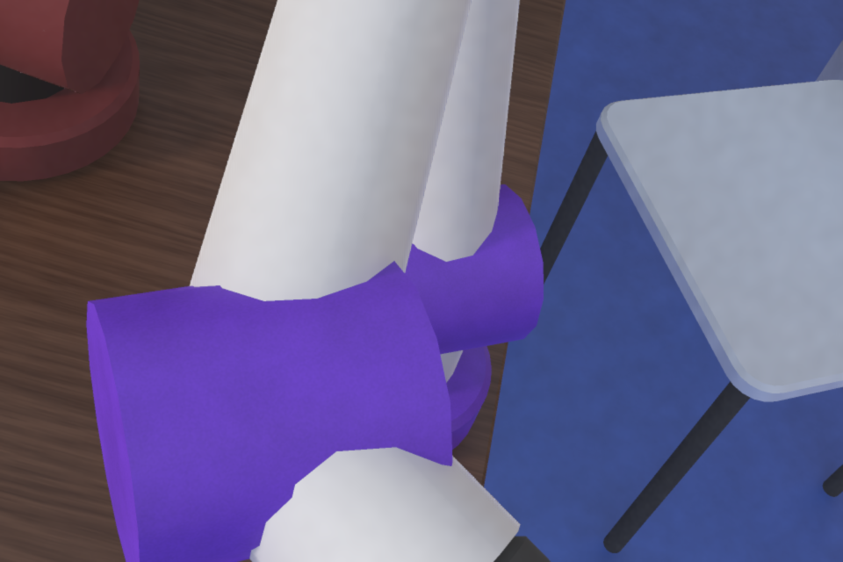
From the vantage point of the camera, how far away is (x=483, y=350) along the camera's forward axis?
1.955 ft

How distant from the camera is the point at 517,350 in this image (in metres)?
1.781

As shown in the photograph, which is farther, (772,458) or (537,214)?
(537,214)

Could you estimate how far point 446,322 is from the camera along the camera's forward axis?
50.2cm

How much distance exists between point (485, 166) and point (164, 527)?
25.0 cm

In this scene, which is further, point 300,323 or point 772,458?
point 772,458

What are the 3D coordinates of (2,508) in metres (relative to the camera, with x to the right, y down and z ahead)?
(-0.192, 0.104, 0.530)

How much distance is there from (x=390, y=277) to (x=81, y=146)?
0.381 meters

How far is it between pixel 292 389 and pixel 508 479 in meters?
1.395

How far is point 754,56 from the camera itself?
2340 millimetres

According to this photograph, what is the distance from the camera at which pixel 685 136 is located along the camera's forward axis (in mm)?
1458

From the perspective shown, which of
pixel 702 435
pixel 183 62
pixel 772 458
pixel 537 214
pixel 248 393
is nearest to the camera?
pixel 248 393

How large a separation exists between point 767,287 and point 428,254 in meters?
0.929

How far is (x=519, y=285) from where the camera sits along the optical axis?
51.0 cm

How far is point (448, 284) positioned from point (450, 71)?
0.533ft

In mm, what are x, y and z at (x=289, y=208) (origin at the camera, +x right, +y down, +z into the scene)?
(-35, -19, 303)

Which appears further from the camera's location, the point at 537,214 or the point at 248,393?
the point at 537,214

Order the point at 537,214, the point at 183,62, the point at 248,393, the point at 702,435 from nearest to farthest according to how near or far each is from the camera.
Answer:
the point at 248,393
the point at 183,62
the point at 702,435
the point at 537,214

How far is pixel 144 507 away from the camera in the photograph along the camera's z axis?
0.269m

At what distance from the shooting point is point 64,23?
0.554 meters

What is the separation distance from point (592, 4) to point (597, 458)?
1035 mm

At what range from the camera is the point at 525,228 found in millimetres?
512

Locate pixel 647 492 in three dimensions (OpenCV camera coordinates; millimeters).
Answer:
(289, 270, 1482)
